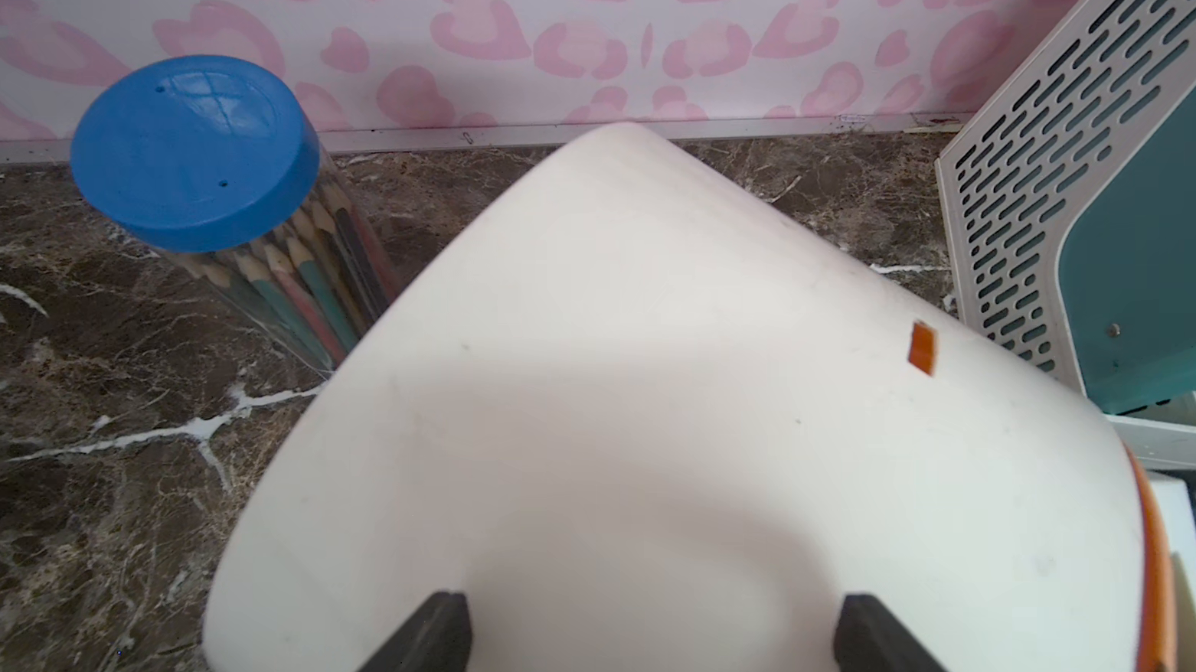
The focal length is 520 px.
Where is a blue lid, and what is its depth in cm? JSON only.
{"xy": [197, 148], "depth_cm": 16.8}
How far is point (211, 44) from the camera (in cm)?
33.6
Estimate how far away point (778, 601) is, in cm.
9.4
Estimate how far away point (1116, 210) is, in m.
0.308
